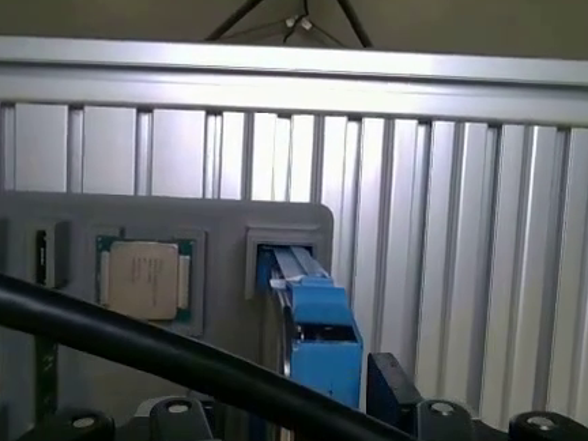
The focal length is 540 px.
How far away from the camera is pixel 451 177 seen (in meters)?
0.31

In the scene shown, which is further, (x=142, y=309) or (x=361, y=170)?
(x=361, y=170)

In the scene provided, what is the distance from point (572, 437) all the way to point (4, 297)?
9.7cm

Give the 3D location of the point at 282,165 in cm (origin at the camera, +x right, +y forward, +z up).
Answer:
(-0.7, 30.6, 3.1)

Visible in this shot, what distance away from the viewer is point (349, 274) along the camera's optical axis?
31.2cm

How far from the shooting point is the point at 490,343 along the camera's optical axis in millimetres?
321

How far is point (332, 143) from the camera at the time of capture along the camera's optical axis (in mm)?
308

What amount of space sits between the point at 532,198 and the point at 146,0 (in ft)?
3.21

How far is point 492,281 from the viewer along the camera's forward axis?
1.047ft

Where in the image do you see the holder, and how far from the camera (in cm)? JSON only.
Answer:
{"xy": [217, 236], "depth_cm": 29.5}

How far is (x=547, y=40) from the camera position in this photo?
3.758ft

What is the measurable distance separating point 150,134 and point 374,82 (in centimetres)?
13.1

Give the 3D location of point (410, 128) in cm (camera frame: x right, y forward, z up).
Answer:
(6.6, 31.1, 5.2)

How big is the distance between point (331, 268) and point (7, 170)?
0.637 ft

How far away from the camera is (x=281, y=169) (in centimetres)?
30.6

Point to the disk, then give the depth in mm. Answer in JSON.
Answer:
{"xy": [319, 338], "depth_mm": 150}

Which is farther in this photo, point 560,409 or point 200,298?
point 560,409

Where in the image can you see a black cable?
[93, 332]

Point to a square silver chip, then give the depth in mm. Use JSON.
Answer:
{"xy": [144, 276], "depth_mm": 282}

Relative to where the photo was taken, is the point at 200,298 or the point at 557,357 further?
the point at 557,357

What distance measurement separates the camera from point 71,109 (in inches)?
11.73
